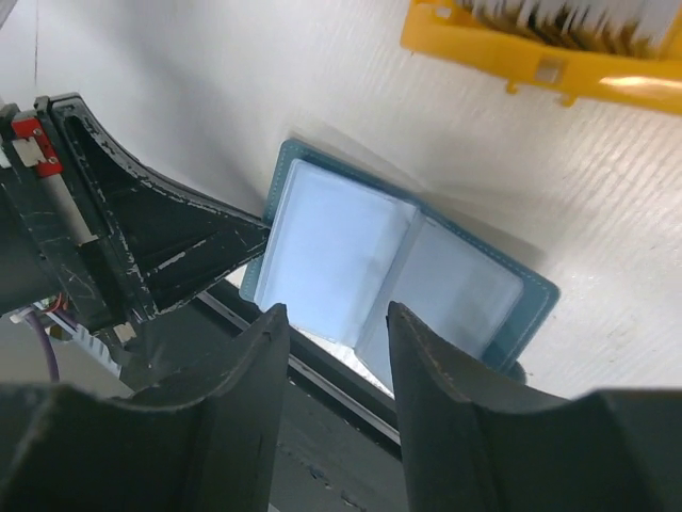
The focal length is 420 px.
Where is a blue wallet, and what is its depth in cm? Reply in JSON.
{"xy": [356, 244], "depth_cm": 21.8}
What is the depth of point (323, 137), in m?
0.219
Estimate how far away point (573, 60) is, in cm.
10.3
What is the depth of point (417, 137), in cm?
20.1
